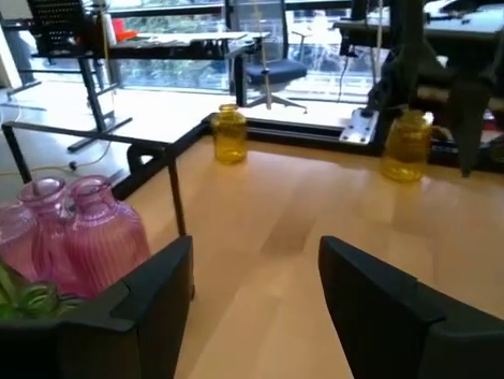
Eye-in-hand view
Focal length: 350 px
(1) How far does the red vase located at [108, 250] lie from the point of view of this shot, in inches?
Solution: 10.3 inches
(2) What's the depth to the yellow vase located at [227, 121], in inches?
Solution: 23.6 inches
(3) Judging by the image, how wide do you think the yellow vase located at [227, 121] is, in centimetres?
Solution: 5.9 centimetres
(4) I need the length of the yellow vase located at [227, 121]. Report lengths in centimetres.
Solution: 10.3 centimetres
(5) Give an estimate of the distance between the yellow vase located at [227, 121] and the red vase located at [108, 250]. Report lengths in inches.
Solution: 15.3 inches
